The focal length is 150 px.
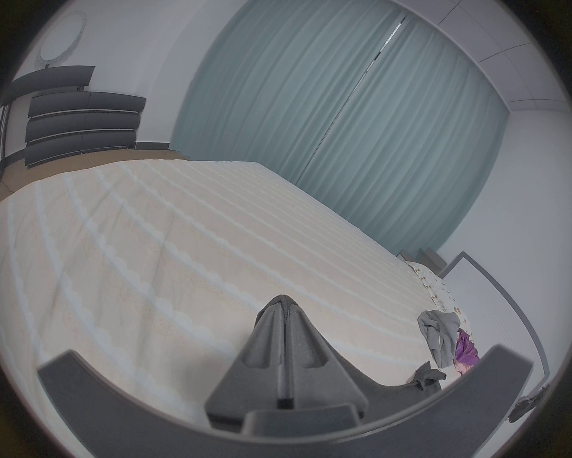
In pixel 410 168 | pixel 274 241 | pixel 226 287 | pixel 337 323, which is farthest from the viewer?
pixel 410 168

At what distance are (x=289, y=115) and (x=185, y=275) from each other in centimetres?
143.7

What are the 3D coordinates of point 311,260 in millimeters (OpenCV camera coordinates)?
(66, 79, 385)

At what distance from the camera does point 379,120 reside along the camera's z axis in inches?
39.43

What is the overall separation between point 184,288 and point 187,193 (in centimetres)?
25.8

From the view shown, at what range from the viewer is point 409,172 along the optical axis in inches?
43.21

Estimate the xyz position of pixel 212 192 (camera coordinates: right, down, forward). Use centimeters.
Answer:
(-20.3, -10.1, 40.0)

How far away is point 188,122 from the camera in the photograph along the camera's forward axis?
4.470 feet

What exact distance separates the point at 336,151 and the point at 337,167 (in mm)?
141

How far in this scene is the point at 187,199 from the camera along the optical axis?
12.35 inches

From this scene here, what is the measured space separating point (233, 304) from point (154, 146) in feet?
7.28

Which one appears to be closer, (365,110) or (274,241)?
(274,241)

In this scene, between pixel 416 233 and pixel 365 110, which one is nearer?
pixel 365 110

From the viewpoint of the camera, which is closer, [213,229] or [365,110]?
[213,229]

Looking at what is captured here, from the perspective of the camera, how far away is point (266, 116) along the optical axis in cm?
119.6

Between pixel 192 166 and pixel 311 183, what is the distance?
1053 millimetres

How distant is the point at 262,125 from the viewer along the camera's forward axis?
123.4cm

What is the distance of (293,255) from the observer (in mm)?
362

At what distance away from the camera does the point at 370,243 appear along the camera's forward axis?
36.61 inches

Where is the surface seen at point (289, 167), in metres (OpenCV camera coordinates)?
(0.032, -0.556, 1.332)

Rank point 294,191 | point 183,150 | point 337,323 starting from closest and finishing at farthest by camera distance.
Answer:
point 337,323 < point 294,191 < point 183,150

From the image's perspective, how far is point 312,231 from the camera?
54.8cm

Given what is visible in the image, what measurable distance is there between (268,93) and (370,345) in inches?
67.53
